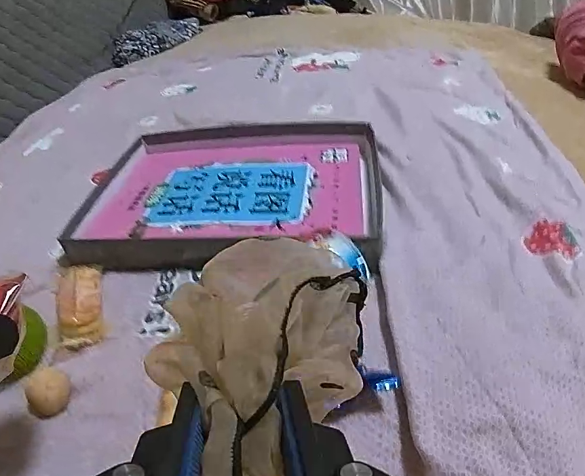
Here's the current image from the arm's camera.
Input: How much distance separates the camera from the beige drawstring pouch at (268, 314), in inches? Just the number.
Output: 4.1
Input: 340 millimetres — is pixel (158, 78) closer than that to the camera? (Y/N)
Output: N
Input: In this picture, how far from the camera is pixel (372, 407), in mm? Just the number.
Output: 227
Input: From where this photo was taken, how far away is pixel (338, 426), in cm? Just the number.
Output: 21.8
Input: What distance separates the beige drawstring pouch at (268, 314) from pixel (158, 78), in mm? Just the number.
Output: 876
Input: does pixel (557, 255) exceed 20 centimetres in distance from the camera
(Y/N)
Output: Y
